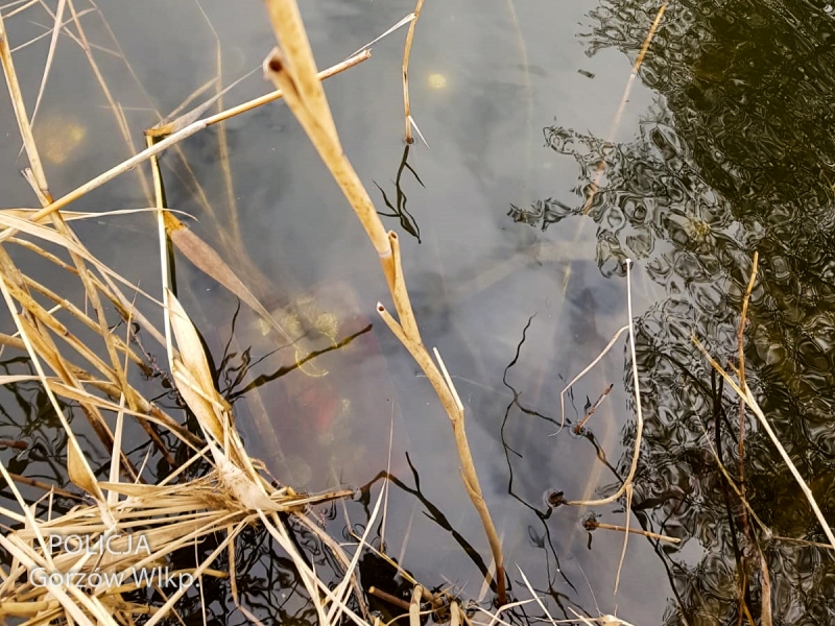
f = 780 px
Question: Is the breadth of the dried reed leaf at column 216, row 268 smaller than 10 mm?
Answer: Nope

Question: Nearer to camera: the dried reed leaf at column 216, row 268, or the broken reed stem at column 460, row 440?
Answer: The broken reed stem

